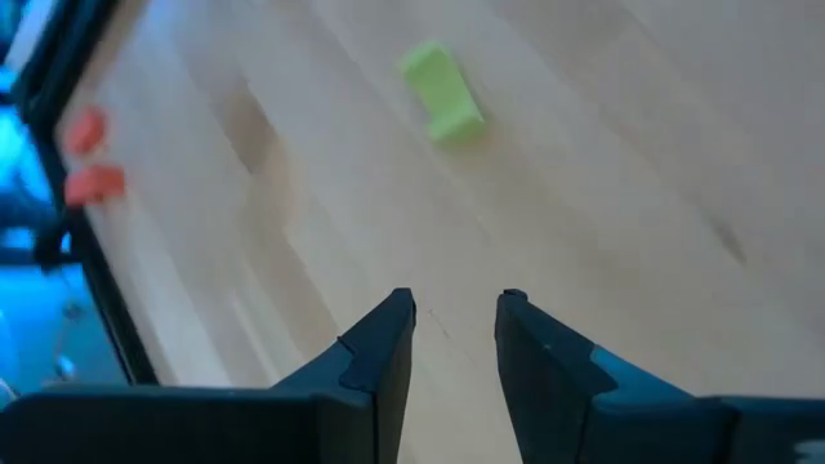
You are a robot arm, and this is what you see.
What's the minimum gripper opening that fits around the green block located at column 442, row 94?
Answer:
~33 mm
I'd like the distance from the camera to the green block located at column 442, row 94.
Answer:
~280 mm
Please tell me how long the green block located at column 442, row 94 is.
Answer:
~72 mm
